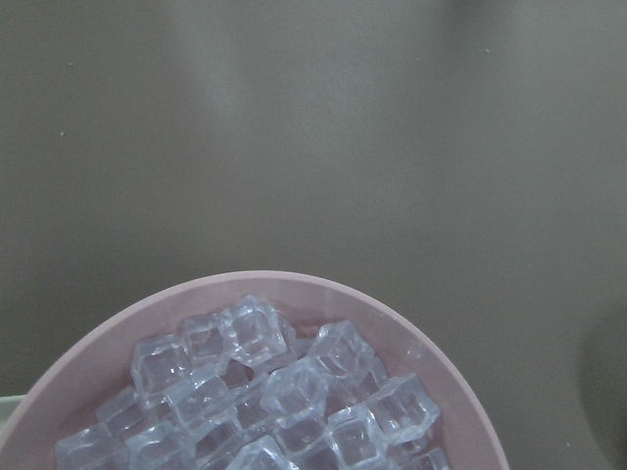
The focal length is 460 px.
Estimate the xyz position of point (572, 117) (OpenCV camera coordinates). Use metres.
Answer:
(0.232, -0.108, 0.408)

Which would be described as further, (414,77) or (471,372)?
(414,77)

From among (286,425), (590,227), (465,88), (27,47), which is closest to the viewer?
(286,425)

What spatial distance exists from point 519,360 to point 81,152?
329mm

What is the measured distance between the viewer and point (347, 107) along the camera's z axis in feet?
1.181

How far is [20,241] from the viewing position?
0.274m

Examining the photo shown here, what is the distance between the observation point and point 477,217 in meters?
0.349

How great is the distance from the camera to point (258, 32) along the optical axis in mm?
367

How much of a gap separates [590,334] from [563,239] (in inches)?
2.93

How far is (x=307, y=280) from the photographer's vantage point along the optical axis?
0.664ft

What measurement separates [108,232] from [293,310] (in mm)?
143

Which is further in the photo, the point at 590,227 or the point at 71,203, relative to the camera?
the point at 590,227

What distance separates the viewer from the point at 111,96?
0.320 m

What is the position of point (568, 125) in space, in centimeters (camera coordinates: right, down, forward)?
(22.6, -9.9, 40.4)

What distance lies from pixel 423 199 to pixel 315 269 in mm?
103

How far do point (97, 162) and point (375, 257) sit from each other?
0.650 ft

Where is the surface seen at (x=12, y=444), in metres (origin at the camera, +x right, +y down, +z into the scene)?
(-0.108, 0.074, 0.162)

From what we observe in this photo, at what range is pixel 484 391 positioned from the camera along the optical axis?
0.303 metres

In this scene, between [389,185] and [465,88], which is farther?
[465,88]

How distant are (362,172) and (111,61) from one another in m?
0.201

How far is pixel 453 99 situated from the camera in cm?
38.6

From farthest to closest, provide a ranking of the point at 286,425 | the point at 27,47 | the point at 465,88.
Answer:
the point at 465,88 > the point at 27,47 > the point at 286,425

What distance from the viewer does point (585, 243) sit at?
1.188 ft
